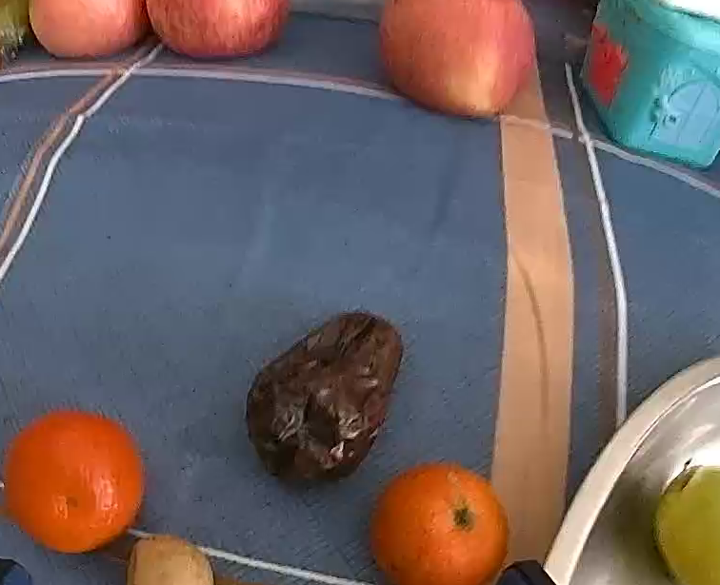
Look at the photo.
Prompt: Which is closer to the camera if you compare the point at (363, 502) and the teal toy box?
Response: The point at (363, 502) is closer.

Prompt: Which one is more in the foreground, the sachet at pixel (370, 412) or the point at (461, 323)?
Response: No sachet in view, so I can't say.

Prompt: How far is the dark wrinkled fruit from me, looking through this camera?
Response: Approximately 14.8 centimeters.

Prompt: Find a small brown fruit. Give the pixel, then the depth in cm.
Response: (170, 584), 12.2 centimeters

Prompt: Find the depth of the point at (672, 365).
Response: About 19.1 centimeters.

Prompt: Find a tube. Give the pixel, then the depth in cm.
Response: I don't see any tube in this image.

